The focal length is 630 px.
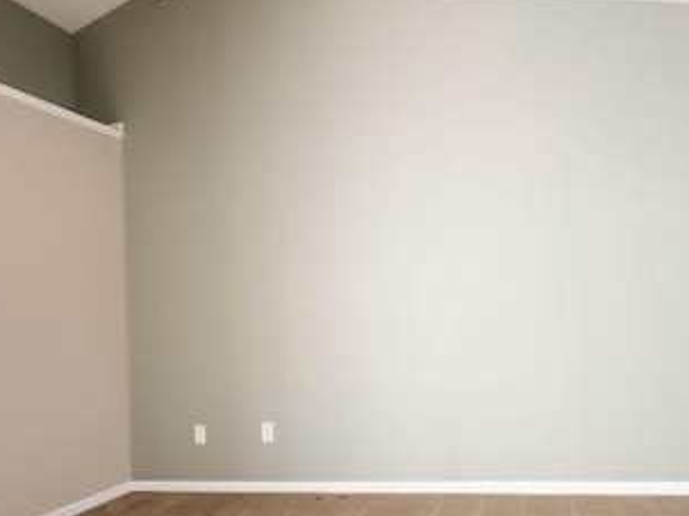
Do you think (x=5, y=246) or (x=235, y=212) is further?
(x=235, y=212)

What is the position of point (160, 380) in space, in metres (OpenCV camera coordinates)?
(-1.07, 0.72, 3.71)

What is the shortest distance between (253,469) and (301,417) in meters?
0.40

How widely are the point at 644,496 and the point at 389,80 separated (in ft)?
8.43

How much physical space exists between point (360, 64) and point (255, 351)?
1.75m

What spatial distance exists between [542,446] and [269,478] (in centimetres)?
149

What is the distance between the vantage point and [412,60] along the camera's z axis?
11.6 ft

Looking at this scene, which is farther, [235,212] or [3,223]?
[235,212]

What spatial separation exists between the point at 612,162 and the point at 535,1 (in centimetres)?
99

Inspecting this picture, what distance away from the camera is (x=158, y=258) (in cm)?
380

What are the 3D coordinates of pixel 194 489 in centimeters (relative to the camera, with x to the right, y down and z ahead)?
(-84, 132, 359)

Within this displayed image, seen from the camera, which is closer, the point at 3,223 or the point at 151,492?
the point at 3,223

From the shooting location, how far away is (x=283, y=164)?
12.0 ft

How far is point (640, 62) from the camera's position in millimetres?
3266

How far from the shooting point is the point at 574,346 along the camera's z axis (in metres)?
3.21

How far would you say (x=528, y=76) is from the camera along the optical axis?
3.39m

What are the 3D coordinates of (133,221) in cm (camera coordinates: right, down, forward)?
(-127, -22, 385)

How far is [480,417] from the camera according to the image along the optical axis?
10.8 feet

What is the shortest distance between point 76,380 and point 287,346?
1127 mm

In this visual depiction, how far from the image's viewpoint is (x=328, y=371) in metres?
3.48

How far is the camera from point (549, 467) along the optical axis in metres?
3.19
